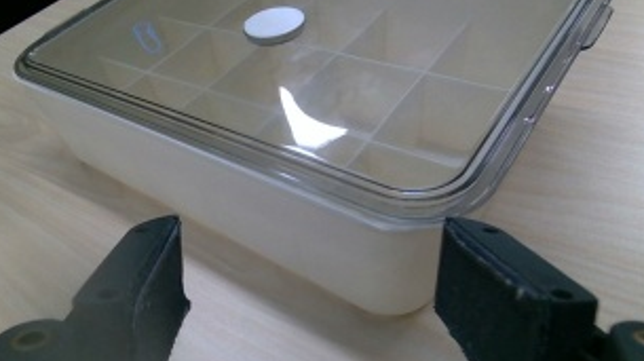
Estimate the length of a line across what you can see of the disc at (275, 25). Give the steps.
Real span ≈ 3.4 cm
Edges: (243, 25), (300, 25)
Span in the image = 300 - 243 = 57 px
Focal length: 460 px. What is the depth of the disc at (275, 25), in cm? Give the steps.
Distance from the camera = focal length × real span / span in the image = 460 × 3.4 / 57 = 27.4 cm
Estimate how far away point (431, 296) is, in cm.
20.8
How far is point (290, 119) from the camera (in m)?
0.254
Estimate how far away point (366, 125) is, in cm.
30.4
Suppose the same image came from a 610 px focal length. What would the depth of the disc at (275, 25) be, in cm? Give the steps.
Distance from the camera = focal length × real span / span in the image = 610 × 3.4 / 57 = 36.4 cm
